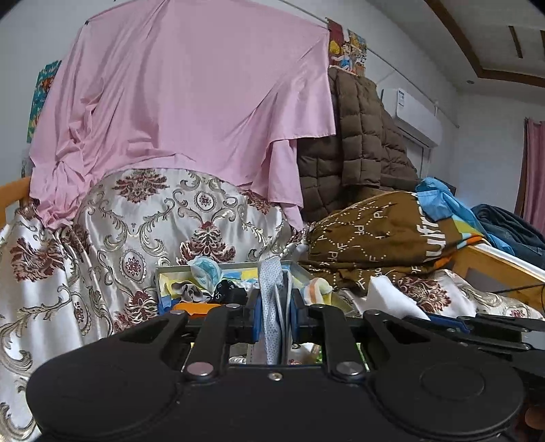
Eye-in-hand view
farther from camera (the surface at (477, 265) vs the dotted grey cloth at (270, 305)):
surface at (477, 265)
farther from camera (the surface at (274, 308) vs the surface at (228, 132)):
surface at (228, 132)
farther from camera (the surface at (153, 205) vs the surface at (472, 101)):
surface at (472, 101)
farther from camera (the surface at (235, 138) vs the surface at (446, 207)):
surface at (235, 138)
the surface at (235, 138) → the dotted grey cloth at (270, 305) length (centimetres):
106.2
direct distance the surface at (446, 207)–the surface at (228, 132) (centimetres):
90.9
